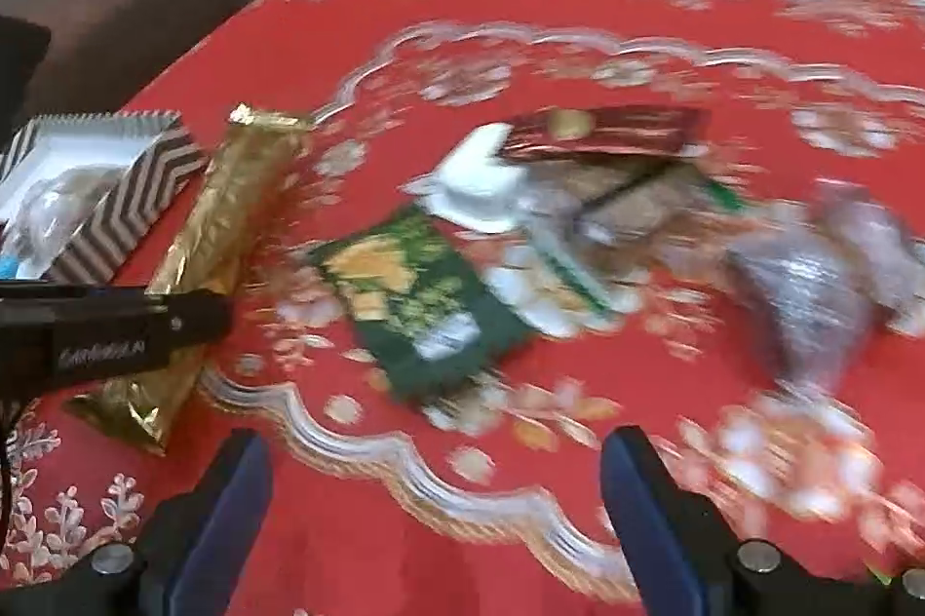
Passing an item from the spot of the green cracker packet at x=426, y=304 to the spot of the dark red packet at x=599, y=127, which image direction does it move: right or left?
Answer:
right
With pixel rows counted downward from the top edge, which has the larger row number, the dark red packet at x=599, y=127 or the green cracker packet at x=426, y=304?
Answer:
the green cracker packet
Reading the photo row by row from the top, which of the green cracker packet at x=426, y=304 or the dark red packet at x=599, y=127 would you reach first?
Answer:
the dark red packet
